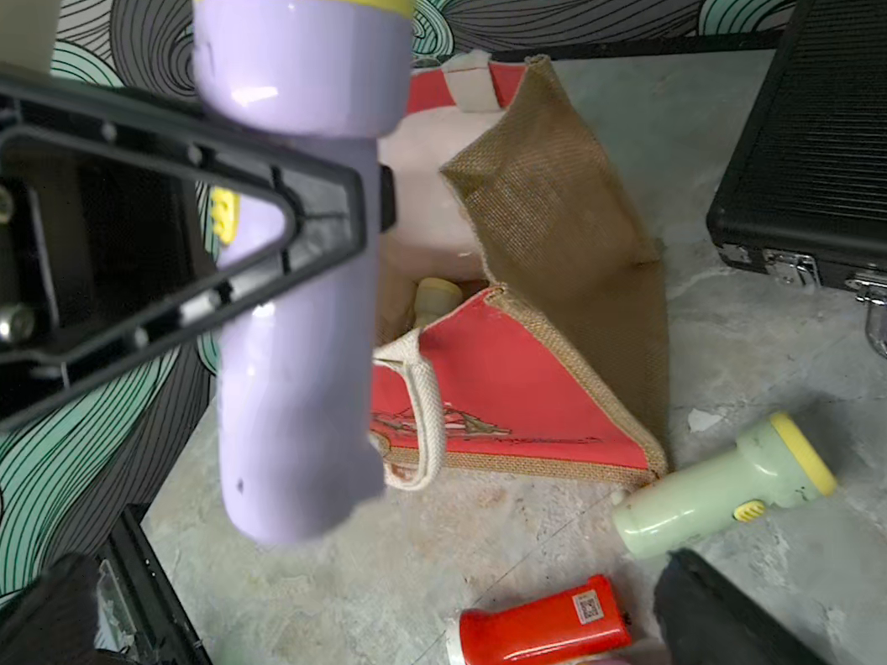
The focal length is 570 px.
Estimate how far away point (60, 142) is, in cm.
10.9
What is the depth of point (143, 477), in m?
0.781
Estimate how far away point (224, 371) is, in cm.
13.4
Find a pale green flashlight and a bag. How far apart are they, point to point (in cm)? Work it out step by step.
Pale green flashlight: pixel (772, 472), depth: about 32.1 cm
Bag: pixel (526, 384), depth: about 32.6 cm
Gap in the image plane: about 14.5 cm
Depth gap = 32.6 - 32.1 = 0.5 cm
Distance = sqrt(gap in the image plane^2 + depth gap^2) = sqrt(14.5^2 + 0.5^2) = 14.5 cm
